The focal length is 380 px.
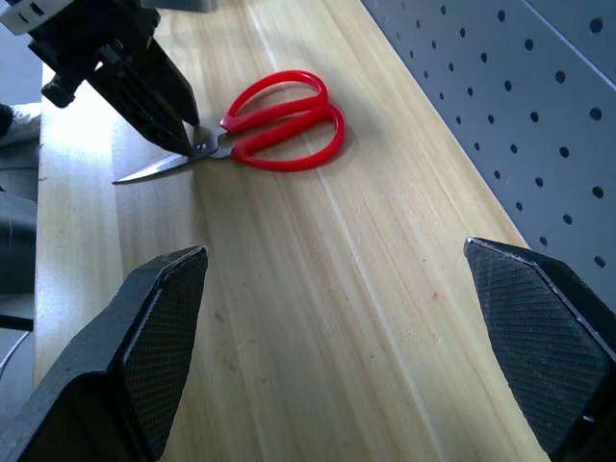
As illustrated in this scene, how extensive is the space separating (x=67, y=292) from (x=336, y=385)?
0.550ft

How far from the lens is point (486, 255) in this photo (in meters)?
0.09

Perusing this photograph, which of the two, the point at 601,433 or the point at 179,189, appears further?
the point at 179,189

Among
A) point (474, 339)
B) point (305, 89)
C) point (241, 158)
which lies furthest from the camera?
point (305, 89)

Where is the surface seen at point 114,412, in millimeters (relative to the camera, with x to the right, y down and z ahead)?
(-31, 30, 61)

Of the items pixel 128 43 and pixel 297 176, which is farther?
pixel 297 176

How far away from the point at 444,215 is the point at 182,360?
19.8cm

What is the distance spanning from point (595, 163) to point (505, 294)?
0.13m

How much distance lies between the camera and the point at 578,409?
6.3 cm

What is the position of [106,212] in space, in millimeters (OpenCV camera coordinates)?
(-132, -12, 254)

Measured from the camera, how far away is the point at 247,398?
192 millimetres

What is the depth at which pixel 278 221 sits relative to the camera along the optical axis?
0.24 meters

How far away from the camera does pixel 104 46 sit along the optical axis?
20.2 cm

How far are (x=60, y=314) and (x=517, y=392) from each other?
9.25 inches

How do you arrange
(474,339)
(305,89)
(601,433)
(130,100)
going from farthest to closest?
(305,89) → (130,100) → (474,339) → (601,433)

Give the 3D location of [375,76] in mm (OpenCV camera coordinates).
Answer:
(58, -123, 302)

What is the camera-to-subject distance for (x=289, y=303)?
8.48 inches

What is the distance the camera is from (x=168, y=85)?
245 mm

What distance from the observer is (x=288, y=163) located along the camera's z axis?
0.26 meters

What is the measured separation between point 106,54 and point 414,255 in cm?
20.6

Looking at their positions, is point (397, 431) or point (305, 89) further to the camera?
point (305, 89)

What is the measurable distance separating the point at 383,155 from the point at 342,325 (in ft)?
0.40

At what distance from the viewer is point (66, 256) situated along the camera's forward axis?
0.784 feet
